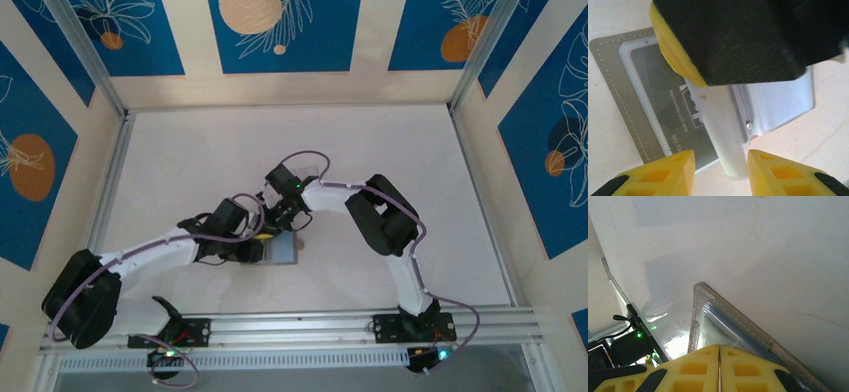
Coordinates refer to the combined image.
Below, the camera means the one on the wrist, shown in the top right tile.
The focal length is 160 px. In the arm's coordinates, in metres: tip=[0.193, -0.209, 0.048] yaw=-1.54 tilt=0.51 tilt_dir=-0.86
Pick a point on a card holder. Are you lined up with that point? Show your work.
Card holder: at (612, 81)
Spot straight below the gripper: (704, 137)
Offset right in the image ≈ -0.057 m
Offset up in the image ≈ 0.045 m
Image right, in the arm's axes = (cos(yaw), sin(yaw)) = (cos(-1.54), sin(-1.54)) = (0.031, -1.000)
Image up, in the arm's axes = (-sin(yaw), cos(yaw)) = (1.000, 0.031)
Move = offset right * image right + offset up * image up = -0.057 * (0.031, -1.000) + 0.045 * (1.000, 0.031) = (0.043, 0.058) m
Target = tip + move = (0.193, -0.209) + (0.043, 0.058) = (0.236, -0.151) m
Length of the move = sqrt(0.043^2 + 0.058^2) = 0.072 m
Lined up (within 0.02 m)? 0.072 >= 0.02, so no
